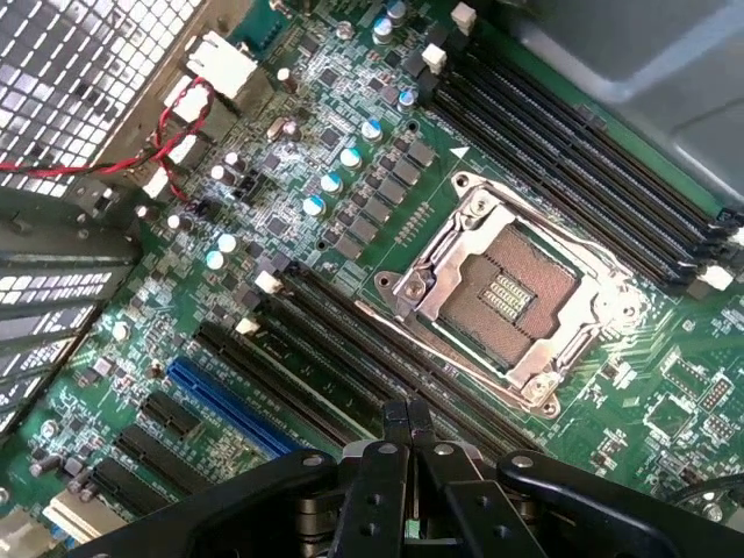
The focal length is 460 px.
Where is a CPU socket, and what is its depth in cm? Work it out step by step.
Position in the image: (505, 290)
Endpoints: (436, 234), (584, 351)
Span in the image = √((584 - 436)² + (351 - 234)²) = 189 px
True span ≈ 8.2 cm
Distance = focal length · true span / span in the image = 460 · 8.2 / 189 = 20.0 cm
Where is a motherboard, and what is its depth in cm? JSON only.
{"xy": [367, 250], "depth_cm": 20.5}
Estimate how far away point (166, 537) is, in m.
0.075
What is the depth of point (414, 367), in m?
0.204
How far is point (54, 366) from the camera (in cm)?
20.8
